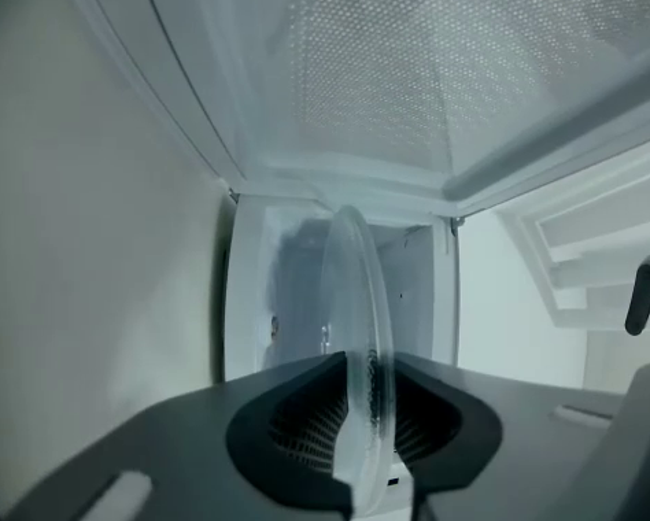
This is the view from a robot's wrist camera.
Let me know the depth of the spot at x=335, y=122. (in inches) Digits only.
4.0
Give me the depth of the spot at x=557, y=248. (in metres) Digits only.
0.628
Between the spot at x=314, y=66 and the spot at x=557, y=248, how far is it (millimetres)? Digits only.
1261
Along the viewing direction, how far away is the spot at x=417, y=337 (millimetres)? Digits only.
219
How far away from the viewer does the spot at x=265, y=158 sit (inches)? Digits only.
5.3
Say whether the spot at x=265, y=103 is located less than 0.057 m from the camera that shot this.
No
